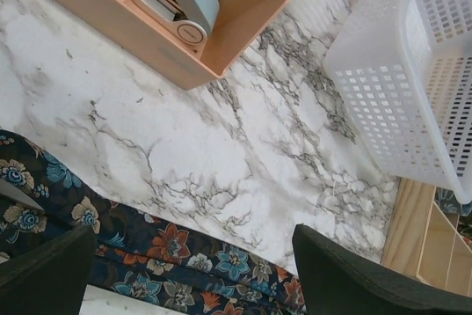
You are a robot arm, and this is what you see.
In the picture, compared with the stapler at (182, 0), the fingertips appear lower.
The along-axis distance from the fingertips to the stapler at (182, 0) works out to 16.8 cm.
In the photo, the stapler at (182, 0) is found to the left of the gripper.
